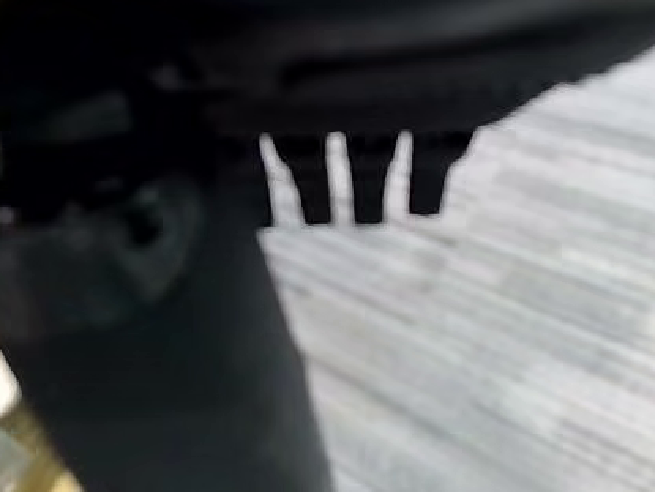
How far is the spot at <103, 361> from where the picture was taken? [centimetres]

Maybe 7.6 cm.

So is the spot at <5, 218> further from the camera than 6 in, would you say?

no

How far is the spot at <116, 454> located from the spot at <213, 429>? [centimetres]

Somewhere around 1.7 cm.

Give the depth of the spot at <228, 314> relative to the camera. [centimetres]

Looks like 8.1 cm.

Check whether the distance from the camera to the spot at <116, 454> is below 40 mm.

no

